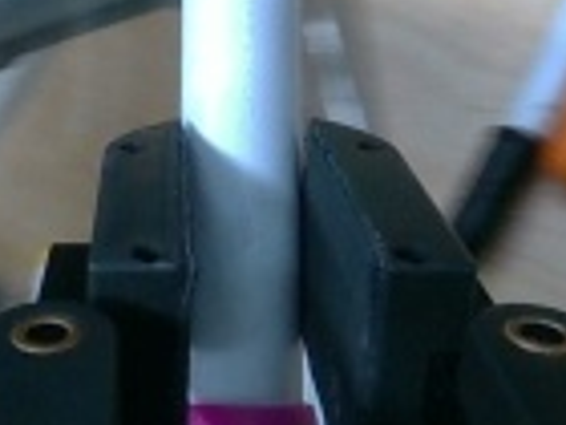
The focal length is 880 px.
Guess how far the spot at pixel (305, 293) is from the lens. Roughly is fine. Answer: 100 mm.
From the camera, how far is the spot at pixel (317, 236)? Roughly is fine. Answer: 97 mm.
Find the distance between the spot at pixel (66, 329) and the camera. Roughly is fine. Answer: 71 mm.
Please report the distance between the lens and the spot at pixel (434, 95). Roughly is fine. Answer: 320 mm.
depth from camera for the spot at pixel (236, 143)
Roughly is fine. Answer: 99 mm.
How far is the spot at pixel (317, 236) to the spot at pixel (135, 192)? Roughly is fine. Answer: 21 mm.
